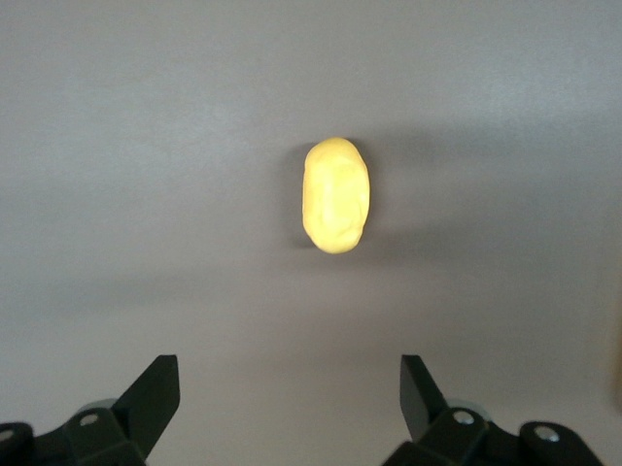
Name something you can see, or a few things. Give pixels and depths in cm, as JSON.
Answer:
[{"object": "oblong yellow potato", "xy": [335, 196], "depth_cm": 26.1}]

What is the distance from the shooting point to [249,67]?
0.995ft

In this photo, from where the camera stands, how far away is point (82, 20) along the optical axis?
294 mm

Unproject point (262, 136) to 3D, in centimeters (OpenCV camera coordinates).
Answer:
(-4.3, -8.5, 31.6)

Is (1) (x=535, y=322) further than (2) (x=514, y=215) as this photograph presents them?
Yes

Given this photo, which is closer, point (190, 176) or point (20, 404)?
point (190, 176)

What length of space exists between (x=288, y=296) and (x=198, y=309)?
0.279 ft

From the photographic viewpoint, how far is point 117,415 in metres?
0.113

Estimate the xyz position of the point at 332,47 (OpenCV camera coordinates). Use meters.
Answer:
(0.015, -0.153, 0.300)

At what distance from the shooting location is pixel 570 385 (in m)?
0.374

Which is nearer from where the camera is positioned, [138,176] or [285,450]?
[138,176]

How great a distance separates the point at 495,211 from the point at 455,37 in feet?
0.487

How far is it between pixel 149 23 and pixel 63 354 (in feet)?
1.029

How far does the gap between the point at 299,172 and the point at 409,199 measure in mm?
98

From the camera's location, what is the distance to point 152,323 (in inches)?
14.01

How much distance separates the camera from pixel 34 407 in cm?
37.9

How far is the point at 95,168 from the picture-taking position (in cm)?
32.1

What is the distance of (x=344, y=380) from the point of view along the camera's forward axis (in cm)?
37.1
